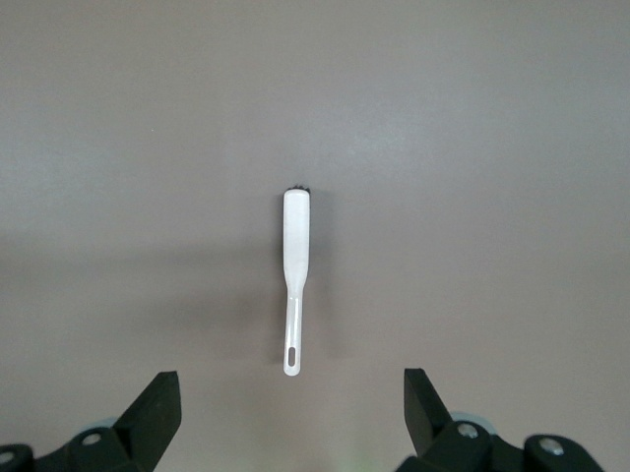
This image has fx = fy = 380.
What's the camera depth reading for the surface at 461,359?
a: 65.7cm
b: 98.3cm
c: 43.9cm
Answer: a
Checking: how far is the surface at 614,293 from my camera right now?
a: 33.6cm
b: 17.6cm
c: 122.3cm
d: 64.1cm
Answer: d
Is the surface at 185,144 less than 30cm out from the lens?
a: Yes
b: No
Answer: b
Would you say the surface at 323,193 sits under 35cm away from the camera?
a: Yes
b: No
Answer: b
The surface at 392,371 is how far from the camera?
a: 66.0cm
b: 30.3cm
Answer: a
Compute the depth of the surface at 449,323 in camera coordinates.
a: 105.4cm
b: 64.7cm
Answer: b
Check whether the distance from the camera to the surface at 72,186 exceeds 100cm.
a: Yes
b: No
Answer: b
